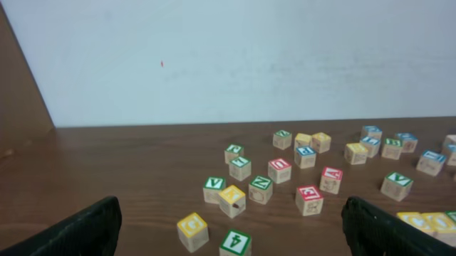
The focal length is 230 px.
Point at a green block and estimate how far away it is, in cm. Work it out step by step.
Pixel: (261, 182)
Edge pixels: (253, 179), (270, 185)
Apparent span = √((270 - 253)² + (185 - 179)²) = 18 px
Actual span ≈ 2.8 cm
Distance from the camera = focal length · actual span / apparent span = 230 · 2.8 / 18 = 35.8 cm
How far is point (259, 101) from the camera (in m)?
0.620
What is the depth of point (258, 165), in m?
0.463
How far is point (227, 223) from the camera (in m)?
0.337
